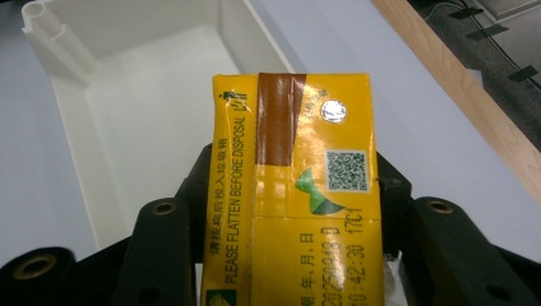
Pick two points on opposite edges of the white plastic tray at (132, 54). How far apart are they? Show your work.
Real span: about 21.9 cm
Edges: (64, 125), (280, 51)
Apparent span = sqrt((280 - 64)^2 + (125 - 51)^2) = 228 px
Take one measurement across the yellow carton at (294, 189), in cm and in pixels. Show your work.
Real span: about 4.5 cm
Edges: (209, 189), (378, 189)
Apparent span = 378 - 209 = 169 px
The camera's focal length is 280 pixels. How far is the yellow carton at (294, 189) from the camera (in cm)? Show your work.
Distance = focal length * real span / apparent span = 280 * 4.5 / 169 = 7.5 cm
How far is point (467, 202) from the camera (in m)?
0.286
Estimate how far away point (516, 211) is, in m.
0.286
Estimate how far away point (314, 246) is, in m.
0.069
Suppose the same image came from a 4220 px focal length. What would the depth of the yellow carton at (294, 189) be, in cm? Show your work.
Distance = focal length * real span / apparent span = 4220 * 4.5 / 169 = 112.4 cm
